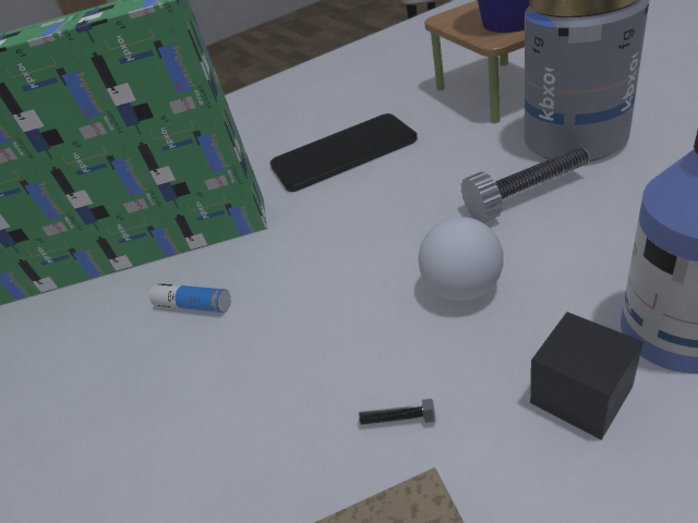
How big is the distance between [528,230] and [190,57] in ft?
0.929

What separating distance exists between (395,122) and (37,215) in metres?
0.353

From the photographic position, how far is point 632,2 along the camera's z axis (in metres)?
0.381

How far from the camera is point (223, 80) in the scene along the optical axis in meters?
2.657

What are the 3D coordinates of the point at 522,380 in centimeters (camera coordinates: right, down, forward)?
(10.3, 7.0, 31.5)

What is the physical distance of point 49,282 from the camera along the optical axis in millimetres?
480

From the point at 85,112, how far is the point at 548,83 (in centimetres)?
35.7

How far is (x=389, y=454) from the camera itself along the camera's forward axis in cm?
29.7

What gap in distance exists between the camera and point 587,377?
0.861ft

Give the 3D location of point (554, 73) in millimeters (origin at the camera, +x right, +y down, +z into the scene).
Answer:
(161, -147, 418)

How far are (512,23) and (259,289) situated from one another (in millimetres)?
343

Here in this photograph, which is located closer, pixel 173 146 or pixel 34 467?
pixel 34 467

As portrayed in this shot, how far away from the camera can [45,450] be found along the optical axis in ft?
1.148

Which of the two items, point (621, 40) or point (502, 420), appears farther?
point (621, 40)

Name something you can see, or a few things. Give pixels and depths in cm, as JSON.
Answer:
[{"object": "cube", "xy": [584, 373], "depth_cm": 26.5}, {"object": "bolt", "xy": [491, 193], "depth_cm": 40.6}, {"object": "ball", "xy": [460, 258], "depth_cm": 33.5}, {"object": "battery", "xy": [190, 298], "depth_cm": 41.1}]

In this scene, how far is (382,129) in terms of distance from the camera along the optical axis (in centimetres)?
56.9

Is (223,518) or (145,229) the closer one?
(223,518)

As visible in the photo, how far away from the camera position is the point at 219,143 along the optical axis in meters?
0.429
